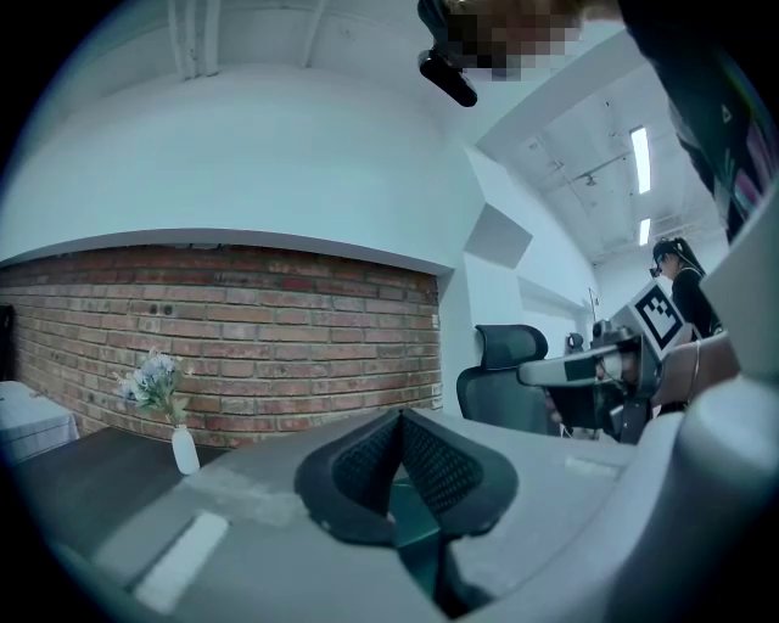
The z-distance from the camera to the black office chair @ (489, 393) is 51.0 cm.
